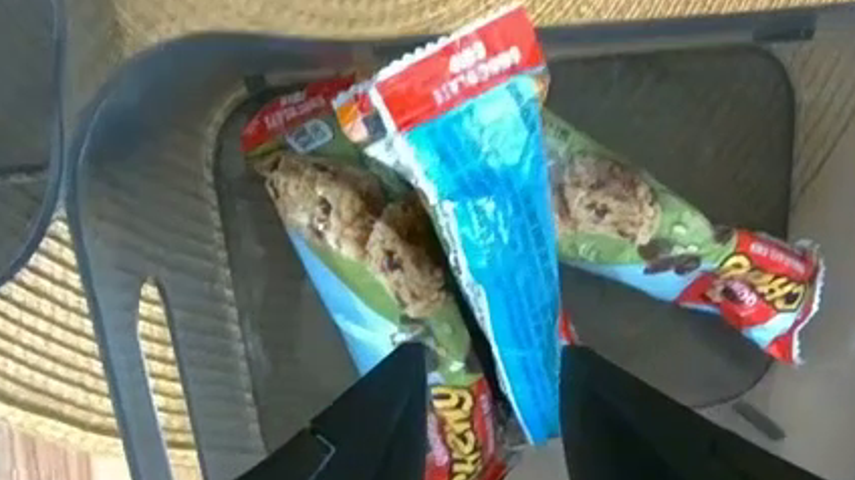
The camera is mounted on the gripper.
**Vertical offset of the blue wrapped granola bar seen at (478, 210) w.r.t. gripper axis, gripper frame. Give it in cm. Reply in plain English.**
It's 2.0 cm up.

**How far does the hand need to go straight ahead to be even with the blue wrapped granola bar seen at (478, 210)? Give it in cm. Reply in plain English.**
Close to 2.9 cm.

